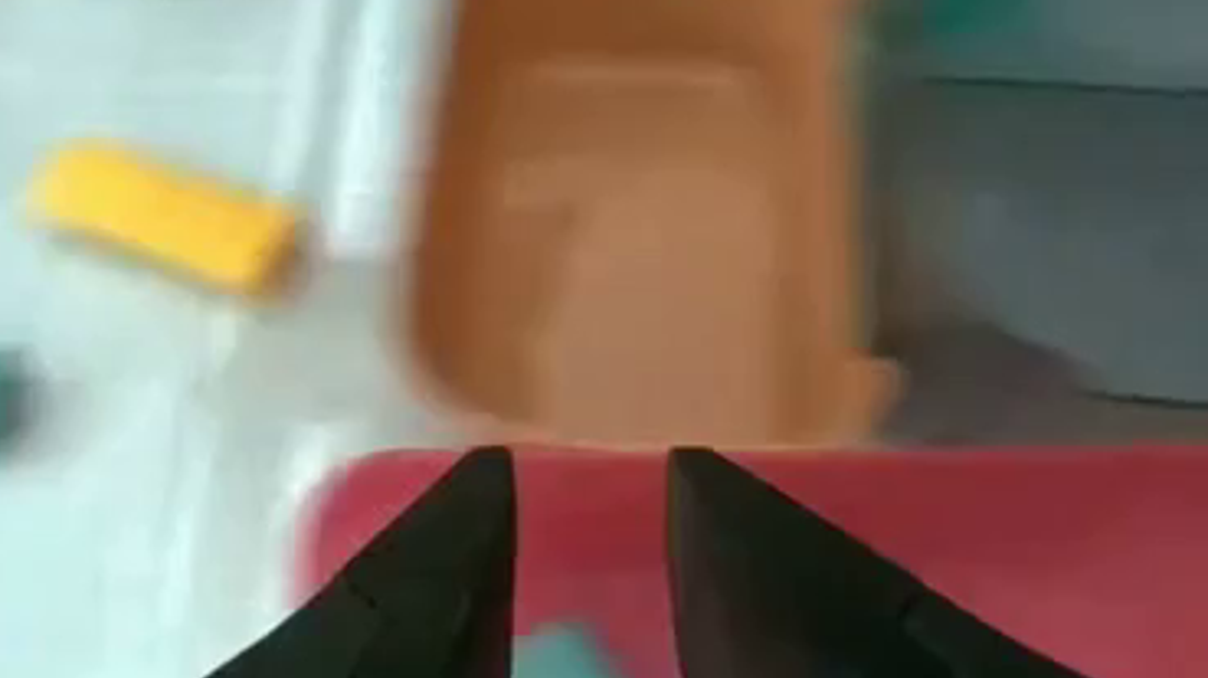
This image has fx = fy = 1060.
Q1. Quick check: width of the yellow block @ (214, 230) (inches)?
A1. Around 1.0 in, I'd say.

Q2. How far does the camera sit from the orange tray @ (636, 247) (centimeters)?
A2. It's roughly 29.5 cm from the lens.

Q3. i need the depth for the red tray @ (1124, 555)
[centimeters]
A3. 23.2 cm from the camera.

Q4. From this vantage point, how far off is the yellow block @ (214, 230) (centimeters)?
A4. Close to 28.9 cm.

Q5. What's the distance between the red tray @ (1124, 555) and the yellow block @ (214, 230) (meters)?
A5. 0.234 m

